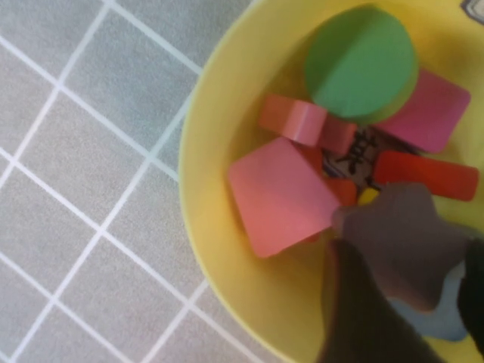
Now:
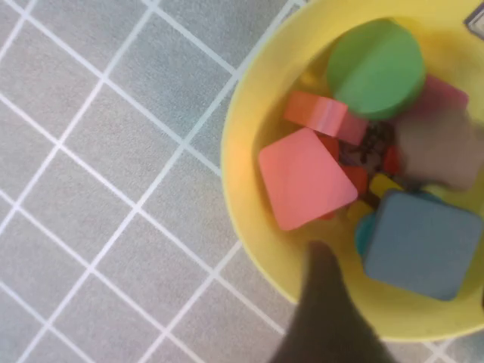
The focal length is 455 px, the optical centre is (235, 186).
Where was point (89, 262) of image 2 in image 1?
[52, 292]
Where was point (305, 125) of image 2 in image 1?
[280, 134]
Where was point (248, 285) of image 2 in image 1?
[228, 316]
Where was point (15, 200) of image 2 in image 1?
out of view
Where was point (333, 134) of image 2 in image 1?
[313, 144]
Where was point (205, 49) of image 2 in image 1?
[169, 49]
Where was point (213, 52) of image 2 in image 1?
[178, 52]
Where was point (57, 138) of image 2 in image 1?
[12, 154]
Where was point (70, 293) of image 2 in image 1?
[33, 327]
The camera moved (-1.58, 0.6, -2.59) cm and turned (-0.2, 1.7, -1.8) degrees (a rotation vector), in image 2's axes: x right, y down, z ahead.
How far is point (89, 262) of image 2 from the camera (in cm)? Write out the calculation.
In image 1: (52, 292)
Lens distortion: small
Without the rotation = (52, 292) rotated by (0.2, -1.7, 1.8) degrees = (33, 286)
Disparity in x = 33 - 89 = -56 px
Pixels from centre = 33 - 235 = -202 px
Depth = (focal length * move right - pixels from centre * move ahead) / disparity = (455 * (-1.58) - (-202) * (-2.59)) / (-56) = (-718.9 - 523.18) / (-56) = -1242.08 / (-56) = 22.2 cm
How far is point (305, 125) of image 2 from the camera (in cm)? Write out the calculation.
In image 1: (280, 134)
Lens distortion: small
Without the rotation = (280, 134) rotated by (0.2, -1.7, 1.8) degrees = (268, 134)
Disparity in x = 268 - 305 = -37 px
Pixels from centre = 268 - 235 = 33 px
Depth = (focal length * move right - pixels from centre * move ahead) / disparity = (455 * (-1.58) - 33 * (-2.59)) / (-37) = (-718.9 - (-85.47)) / (-37) = -633.43 / (-37) = 17.1 cm
